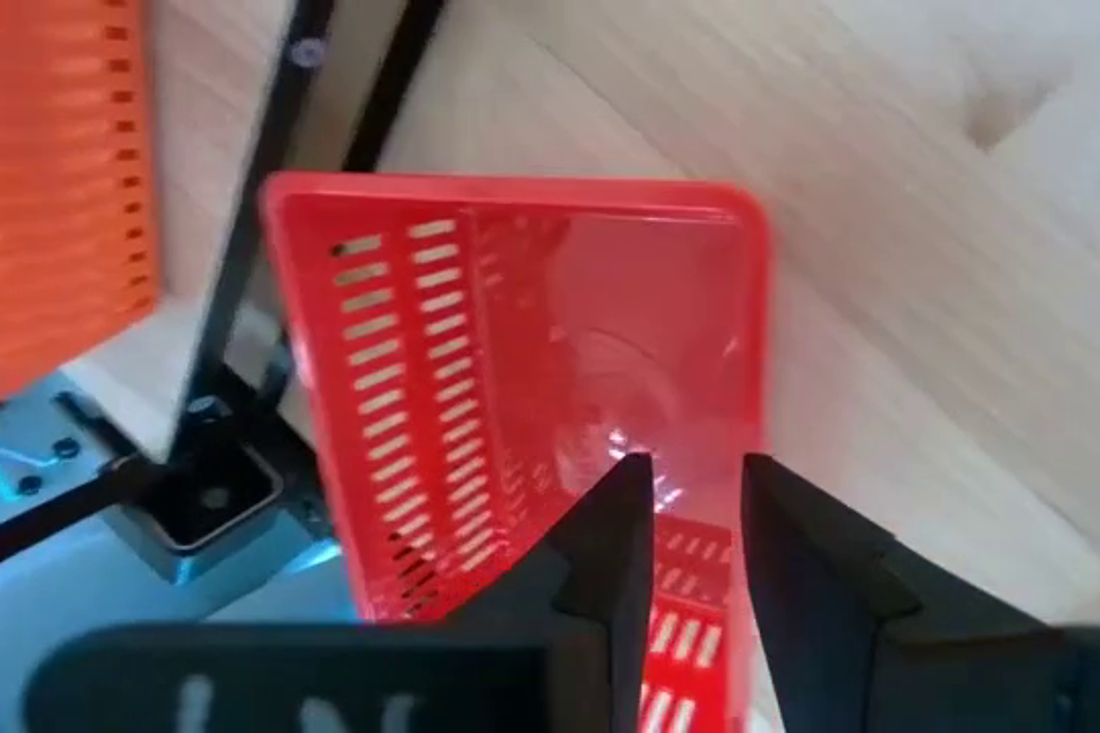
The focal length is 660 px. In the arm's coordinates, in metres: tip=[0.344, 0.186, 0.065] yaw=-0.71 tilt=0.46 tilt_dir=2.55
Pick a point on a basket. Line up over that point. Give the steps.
Basket: pixel (522, 349)
Spot straight below the gripper: (806, 334)
Gap right in the picture ≈ -0.077 m
Gap up in the picture ≈ -0.012 m
Picture right, in the arm's axes = (cos(yaw), sin(yaw)) = (cos(-0.71), sin(-0.71)) = (0.758, -0.652)
Picture up, in the arm's axes = (-sin(yaw), cos(yaw)) = (0.652, 0.758)
Move = gap right × picture right + gap up × picture up = -0.077 × (0.758, -0.652) + (-0.012) × (0.652, 0.758) = (-0.066, 0.041) m
New position = tip + move = (0.344, 0.186) + (-0.066, 0.041) = (0.278, 0.227) m
Distance to move = √((-0.066)² + 0.041²) = 0.078 m
Lined up to begin with (within 0.02 m)? 0.078 ≥ 0.02, so no
